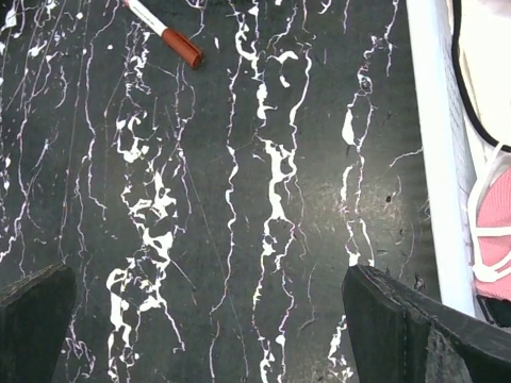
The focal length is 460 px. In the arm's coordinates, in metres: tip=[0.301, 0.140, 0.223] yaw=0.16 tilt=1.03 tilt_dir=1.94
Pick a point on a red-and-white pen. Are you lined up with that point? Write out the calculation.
Red-and-white pen: at (177, 40)
Going straight down, the gripper lands at: (308, 274)
Error right in the image: about -0.101 m
Error up in the image: about 0.194 m
Image right, in the arm's axes = (cos(yaw), sin(yaw)) = (cos(0.16), sin(0.16)) = (0.987, 0.159)
Image up, in the arm's axes = (-sin(yaw), cos(yaw)) = (-0.159, 0.987)
Move = error right * image right + error up * image up = -0.101 * (0.987, 0.159) + 0.194 * (-0.159, 0.987) = (-0.131, 0.175) m
Goal = tip + move = (0.301, 0.140) + (-0.131, 0.175) = (0.170, 0.315) m
Length of the move = sqrt((-0.131)^2 + 0.175^2) = 0.219 m
Lined up (within 0.02 m)? 0.219 >= 0.02, so no
